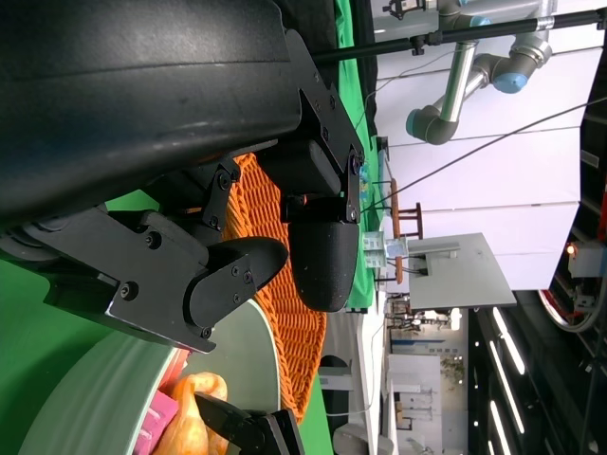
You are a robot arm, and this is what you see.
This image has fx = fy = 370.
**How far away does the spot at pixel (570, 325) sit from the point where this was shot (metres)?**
Approximately 4.24 metres

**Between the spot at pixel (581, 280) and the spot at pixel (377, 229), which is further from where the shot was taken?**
The spot at pixel (581, 280)

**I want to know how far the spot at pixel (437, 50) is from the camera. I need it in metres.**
Approximately 1.69 metres

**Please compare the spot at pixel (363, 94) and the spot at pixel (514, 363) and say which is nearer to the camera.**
The spot at pixel (363, 94)

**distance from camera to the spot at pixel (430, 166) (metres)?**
Approximately 2.03 metres

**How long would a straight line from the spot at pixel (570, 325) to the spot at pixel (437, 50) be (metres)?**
Approximately 4.01 metres

